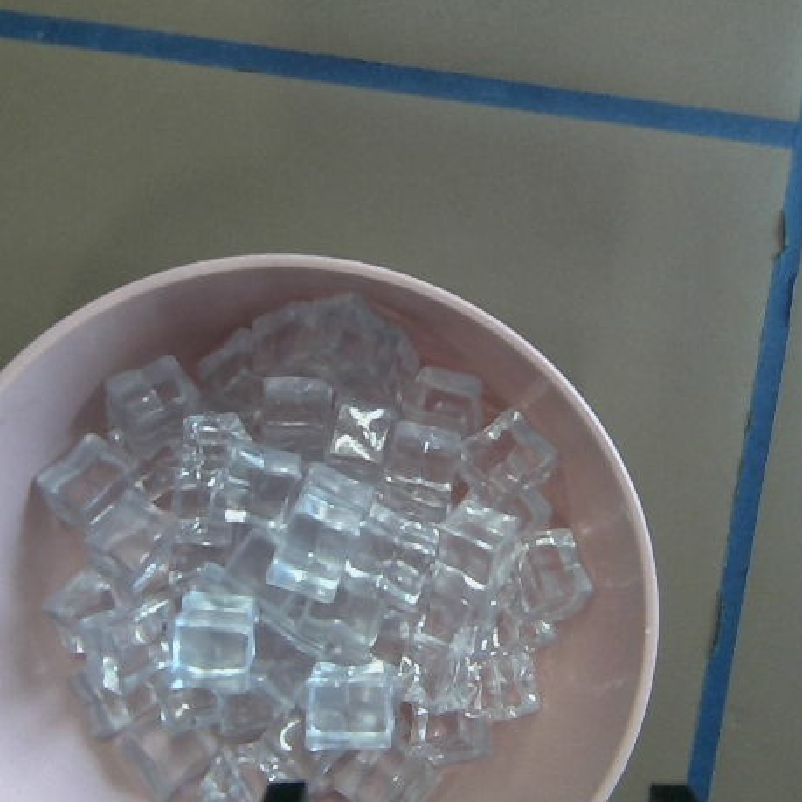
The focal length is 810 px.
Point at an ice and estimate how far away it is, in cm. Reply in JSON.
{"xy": [348, 715], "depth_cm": 23.5}
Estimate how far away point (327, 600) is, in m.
0.230
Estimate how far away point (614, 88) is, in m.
0.304
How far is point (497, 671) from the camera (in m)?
0.265
